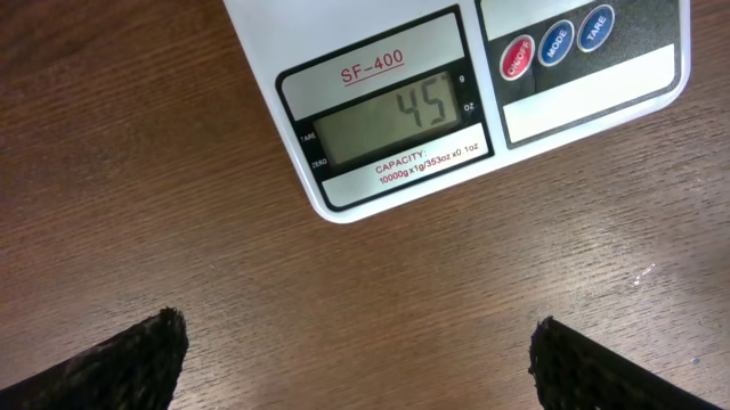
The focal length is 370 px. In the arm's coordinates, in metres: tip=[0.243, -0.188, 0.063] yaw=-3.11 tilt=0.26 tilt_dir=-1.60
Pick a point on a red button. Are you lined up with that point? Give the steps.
Red button: at (518, 55)
Spot straight below the gripper: (360, 247)
Offset right in the picture ≈ 0.056 m
Offset up in the picture ≈ 0.080 m
Picture right, in the arm's axes = (cos(yaw), sin(yaw)) = (cos(-3.11), sin(-3.11)) = (-1.000, -0.032)
Picture up, in the arm's axes = (-sin(yaw), cos(yaw)) = (0.032, -1.000)
Move = offset right * picture right + offset up * picture up = 0.056 * (-1.000, -0.032) + 0.080 * (0.032, -1.000) = (-0.053, -0.082) m
New position = tip + move = (0.243, -0.188) + (-0.053, -0.082) = (0.190, -0.270) m
Length of the move = sqrt((-0.053)^2 + (-0.082)^2) = 0.098 m
Lined up (within 0.02 m)? 0.098 >= 0.02, so no
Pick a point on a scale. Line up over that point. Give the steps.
Scale: at (424, 91)
Spot straight below the gripper: (360, 247)
Offset right in the picture ≈ 0.022 m
Offset up in the picture ≈ 0.067 m
Picture right, in the arm's axes = (cos(yaw), sin(yaw)) = (cos(-3.11), sin(-3.11)) = (-1.000, -0.032)
Picture up, in the arm's axes = (-sin(yaw), cos(yaw)) = (0.032, -1.000)
Move = offset right * picture right + offset up * picture up = 0.022 * (-1.000, -0.032) + 0.067 * (0.032, -1.000) = (-0.020, -0.068) m
New position = tip + move = (0.243, -0.188) + (-0.020, -0.068) = (0.223, -0.256) m
Length of the move = sqrt((-0.020)^2 + (-0.068)^2) = 0.071 m
Lined up before the move (within 0.02 m)? 0.071 >= 0.02, so no
